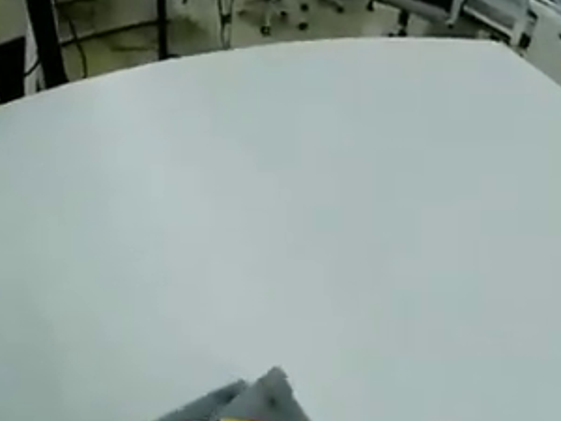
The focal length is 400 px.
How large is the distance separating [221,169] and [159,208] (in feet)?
0.17

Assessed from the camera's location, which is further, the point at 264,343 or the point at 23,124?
the point at 23,124

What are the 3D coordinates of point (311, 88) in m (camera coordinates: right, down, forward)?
(0.031, -0.111, 0.352)

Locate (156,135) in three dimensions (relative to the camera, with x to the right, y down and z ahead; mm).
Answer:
(-87, -55, 269)

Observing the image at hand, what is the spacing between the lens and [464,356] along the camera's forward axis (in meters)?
0.18

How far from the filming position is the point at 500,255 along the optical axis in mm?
240

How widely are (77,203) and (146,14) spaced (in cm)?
276.5

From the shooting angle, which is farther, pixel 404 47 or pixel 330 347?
pixel 404 47

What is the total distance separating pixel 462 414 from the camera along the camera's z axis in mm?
160

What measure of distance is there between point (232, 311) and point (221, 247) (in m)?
0.04

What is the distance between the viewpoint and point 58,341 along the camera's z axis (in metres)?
0.15

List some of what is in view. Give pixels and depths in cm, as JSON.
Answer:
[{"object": "table", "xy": [290, 203], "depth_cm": 23.9}]

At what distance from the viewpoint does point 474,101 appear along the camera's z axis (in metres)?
0.41

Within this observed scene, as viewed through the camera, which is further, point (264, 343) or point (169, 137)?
point (169, 137)

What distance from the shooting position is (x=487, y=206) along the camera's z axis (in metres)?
0.27

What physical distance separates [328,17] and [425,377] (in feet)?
11.46

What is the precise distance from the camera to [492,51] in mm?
617

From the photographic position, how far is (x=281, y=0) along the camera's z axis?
10.600 feet
